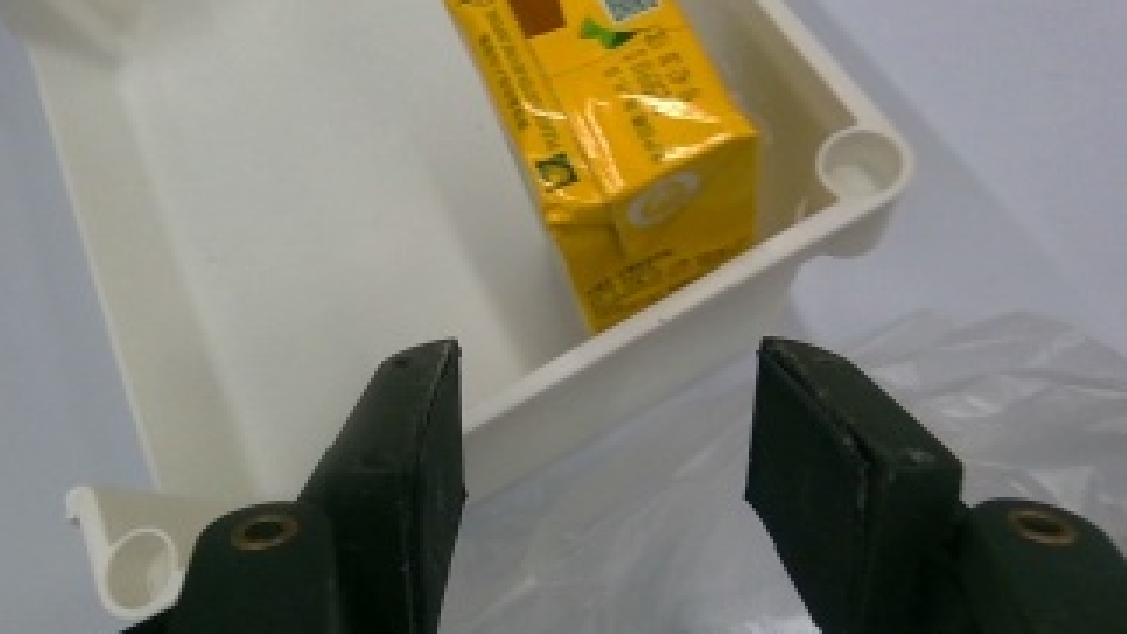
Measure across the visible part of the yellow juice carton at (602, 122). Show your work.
True size ≈ 3.9 cm
Endpoints: (518, 160), (717, 72)
Size in pixels = √((717 − 518)² + (160 − 72)²) = 218 px
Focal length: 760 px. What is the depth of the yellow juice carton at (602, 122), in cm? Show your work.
Depth = focal length × true size ÷ size in pixels = 760 × 3.9 ÷ 218 = 13.6 cm
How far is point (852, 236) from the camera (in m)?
0.164
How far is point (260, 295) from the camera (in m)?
0.269
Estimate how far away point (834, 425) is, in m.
0.083
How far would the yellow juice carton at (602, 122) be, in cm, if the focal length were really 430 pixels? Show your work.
Depth = focal length × true size ÷ size in pixels = 430 × 3.9 ÷ 218 = 7.7 cm
